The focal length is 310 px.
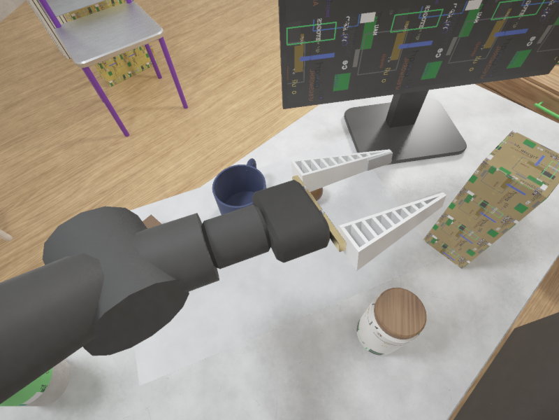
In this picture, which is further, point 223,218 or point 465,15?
point 465,15

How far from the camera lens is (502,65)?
0.558m

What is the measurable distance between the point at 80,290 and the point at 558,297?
1.619 meters

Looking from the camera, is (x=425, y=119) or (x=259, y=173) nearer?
(x=259, y=173)

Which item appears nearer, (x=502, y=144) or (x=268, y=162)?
(x=502, y=144)

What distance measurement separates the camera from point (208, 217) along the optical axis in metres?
0.574

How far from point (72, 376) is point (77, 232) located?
1.149ft

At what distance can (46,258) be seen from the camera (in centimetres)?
22.3

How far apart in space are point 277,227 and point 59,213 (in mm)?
1689

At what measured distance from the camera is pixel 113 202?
5.105 feet

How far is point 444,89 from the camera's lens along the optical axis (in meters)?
0.737

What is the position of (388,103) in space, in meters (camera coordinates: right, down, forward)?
(0.245, -0.240, 0.704)

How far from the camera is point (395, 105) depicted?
2.029 feet

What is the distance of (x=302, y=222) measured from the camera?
235 mm

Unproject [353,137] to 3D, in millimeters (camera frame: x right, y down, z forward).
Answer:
(154, -151, 654)

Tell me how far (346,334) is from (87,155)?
5.898 feet

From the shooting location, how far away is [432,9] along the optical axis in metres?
0.457

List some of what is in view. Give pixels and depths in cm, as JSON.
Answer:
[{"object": "jar", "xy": [391, 321], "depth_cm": 34.6}, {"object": "box", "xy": [495, 198], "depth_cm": 37.8}, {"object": "monitor", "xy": [409, 61], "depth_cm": 52.5}]
